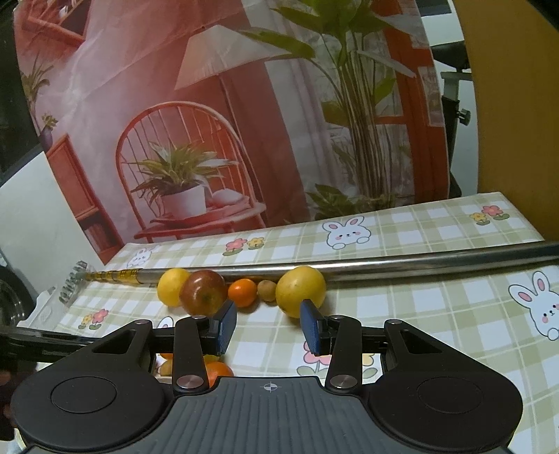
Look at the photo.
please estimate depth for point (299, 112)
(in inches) 21.0
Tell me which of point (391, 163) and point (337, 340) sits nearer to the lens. point (337, 340)
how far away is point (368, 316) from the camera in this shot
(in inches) 10.3
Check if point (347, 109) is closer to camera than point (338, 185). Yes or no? yes
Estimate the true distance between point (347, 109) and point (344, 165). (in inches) 5.4
